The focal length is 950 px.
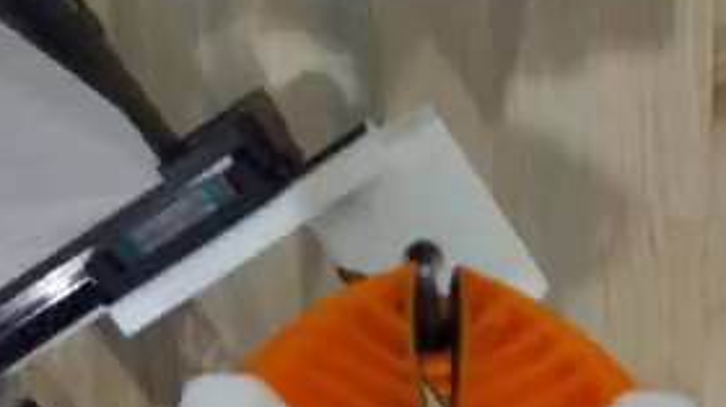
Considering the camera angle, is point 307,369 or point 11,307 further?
point 11,307

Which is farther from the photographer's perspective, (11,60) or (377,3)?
(377,3)

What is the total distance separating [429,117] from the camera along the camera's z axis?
219 millimetres

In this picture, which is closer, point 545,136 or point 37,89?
point 37,89

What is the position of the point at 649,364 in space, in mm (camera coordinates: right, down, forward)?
(129, 72, 415)

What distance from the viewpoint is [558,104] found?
0.394 meters

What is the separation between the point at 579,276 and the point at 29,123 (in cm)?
28.8

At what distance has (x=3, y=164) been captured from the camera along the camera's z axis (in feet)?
0.565

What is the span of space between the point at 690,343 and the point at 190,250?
10.96 inches

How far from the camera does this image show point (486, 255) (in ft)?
0.748

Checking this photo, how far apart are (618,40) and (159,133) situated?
0.229 metres

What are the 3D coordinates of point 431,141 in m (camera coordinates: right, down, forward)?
(0.016, -0.014, 0.219)

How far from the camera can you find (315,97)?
0.397 metres

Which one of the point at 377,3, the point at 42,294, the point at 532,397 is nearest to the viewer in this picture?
the point at 532,397

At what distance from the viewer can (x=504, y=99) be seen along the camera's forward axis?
39.4 cm

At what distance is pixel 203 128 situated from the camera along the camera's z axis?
21.9 cm

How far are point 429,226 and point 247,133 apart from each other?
4.9 cm

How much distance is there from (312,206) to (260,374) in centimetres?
5.1

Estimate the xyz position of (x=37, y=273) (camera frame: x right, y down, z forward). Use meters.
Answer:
(-0.070, 0.015, 0.210)

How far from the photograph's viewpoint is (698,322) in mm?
410

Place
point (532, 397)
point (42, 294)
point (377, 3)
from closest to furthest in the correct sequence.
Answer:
point (532, 397)
point (42, 294)
point (377, 3)

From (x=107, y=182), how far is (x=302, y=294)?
8.85 inches

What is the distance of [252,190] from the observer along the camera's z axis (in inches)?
8.17
